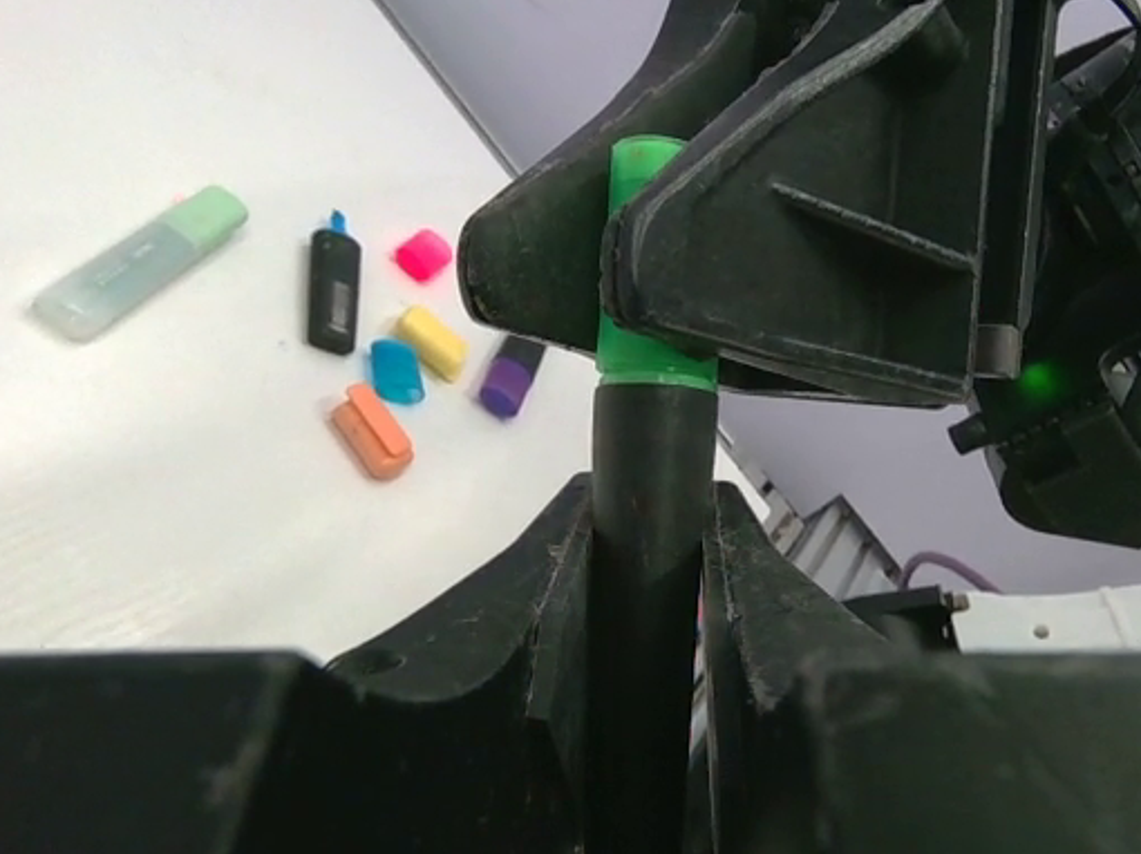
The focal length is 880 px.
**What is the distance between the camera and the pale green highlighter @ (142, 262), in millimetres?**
372mm

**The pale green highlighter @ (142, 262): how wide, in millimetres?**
27mm

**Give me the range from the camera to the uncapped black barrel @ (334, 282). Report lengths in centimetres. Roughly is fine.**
45cm

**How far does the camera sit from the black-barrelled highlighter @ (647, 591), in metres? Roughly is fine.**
0.12m

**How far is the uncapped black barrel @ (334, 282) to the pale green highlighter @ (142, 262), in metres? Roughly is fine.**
0.09m

